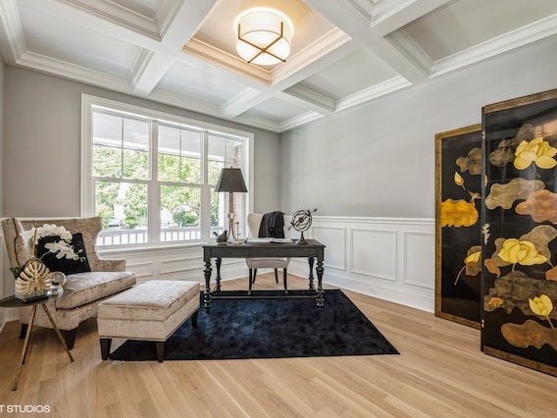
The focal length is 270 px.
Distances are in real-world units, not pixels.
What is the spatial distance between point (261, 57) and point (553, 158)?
8.00 ft

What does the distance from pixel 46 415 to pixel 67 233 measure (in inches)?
48.6

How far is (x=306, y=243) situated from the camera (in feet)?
10.2

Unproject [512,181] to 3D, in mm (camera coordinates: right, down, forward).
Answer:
(1844, -220, 2066)

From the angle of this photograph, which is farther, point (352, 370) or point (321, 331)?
point (321, 331)

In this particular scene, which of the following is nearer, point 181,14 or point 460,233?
point 181,14

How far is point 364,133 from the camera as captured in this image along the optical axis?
12.3 ft

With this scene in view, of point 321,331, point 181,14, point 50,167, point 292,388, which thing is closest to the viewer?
point 292,388

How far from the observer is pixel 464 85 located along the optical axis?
280 cm

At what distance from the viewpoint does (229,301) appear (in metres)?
3.29

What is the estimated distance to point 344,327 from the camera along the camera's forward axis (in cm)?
259

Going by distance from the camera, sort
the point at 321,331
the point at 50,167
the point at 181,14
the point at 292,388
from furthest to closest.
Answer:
the point at 50,167 → the point at 321,331 → the point at 181,14 → the point at 292,388

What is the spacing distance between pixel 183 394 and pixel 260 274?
9.70ft

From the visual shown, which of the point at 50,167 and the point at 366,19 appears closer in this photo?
the point at 366,19

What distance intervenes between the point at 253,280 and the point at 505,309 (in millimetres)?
2842

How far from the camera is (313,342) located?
7.53ft

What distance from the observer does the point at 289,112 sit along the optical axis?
437 cm

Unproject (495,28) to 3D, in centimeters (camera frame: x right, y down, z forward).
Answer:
(191, -158, 230)

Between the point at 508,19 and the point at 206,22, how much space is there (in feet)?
8.34

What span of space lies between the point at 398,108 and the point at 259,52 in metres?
1.97

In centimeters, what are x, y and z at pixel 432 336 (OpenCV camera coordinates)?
(142, 116, 242)

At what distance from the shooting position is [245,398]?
64.0 inches

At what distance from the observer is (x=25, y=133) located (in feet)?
9.37
